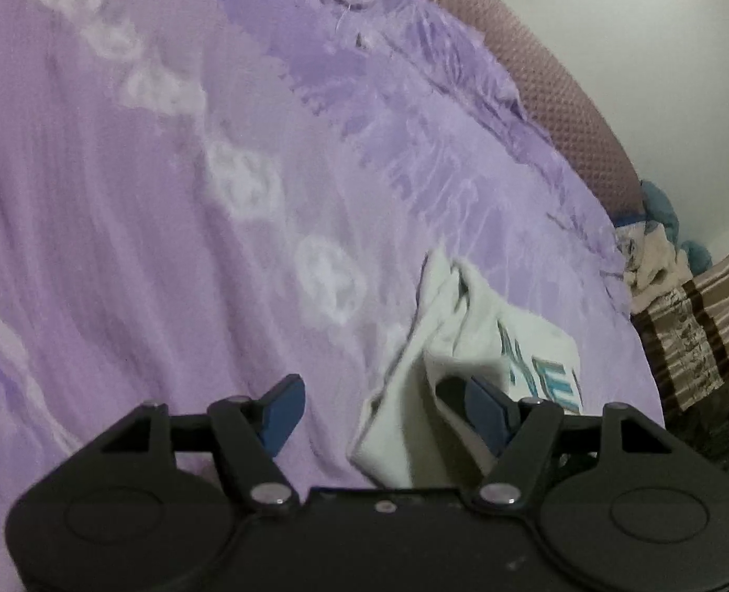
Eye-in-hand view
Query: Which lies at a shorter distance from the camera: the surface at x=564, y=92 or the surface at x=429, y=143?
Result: the surface at x=429, y=143
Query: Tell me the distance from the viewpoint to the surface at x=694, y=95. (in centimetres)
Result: 151cm
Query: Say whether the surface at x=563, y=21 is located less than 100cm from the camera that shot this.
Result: nope
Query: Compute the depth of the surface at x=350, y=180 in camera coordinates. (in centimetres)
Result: 40cm
